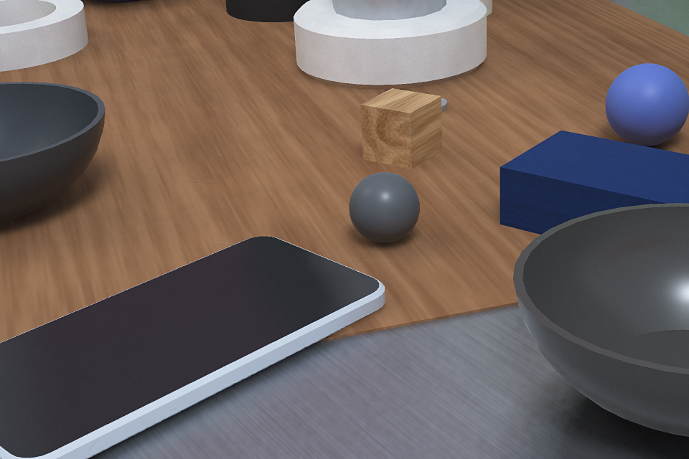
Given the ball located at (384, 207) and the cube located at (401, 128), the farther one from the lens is the cube.
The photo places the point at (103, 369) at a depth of forty-one centimetres.
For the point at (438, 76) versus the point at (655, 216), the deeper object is the point at (438, 76).
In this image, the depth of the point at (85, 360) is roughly forty-two centimetres.
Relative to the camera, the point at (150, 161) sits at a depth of sixty-one centimetres.
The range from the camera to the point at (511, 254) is fifty centimetres.
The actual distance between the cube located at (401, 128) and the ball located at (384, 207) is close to ten centimetres.
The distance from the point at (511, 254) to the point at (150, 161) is twenty-one centimetres.
